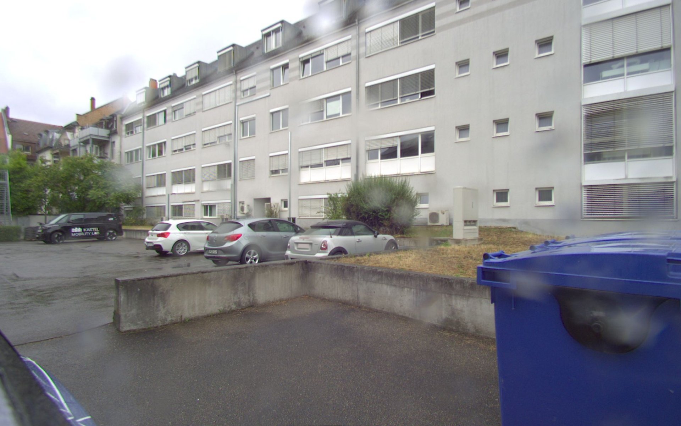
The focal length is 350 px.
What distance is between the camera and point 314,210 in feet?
74.0

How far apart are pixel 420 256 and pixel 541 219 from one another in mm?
9853

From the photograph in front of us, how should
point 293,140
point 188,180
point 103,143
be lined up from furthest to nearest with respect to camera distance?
point 103,143
point 188,180
point 293,140

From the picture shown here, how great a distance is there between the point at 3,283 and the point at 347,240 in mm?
8268

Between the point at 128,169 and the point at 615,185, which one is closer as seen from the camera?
the point at 615,185

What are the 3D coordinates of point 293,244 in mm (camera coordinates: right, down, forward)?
(-1095, 838, 9257)

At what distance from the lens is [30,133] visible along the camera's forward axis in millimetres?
61546

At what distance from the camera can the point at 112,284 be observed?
8.01 m

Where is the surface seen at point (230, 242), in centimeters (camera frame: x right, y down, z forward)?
(-294, 84, 999)

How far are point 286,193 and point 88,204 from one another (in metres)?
24.0

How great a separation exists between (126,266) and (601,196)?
1716 cm

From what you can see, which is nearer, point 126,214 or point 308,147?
point 308,147

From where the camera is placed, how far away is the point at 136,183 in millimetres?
38518

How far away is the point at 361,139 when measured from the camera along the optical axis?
20284mm

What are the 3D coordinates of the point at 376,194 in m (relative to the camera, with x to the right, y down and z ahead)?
(1.61, -0.67, 13.90)

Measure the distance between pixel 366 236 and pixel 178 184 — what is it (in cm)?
2828

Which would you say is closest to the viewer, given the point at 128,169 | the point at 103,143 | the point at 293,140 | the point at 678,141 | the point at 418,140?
the point at 678,141

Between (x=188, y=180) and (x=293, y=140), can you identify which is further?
(x=188, y=180)

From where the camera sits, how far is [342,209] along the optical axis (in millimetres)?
18993

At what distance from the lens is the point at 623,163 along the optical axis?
13.2 m

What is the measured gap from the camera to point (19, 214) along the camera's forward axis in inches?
1314

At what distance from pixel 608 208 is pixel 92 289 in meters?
16.8

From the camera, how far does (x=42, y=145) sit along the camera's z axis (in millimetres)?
53378
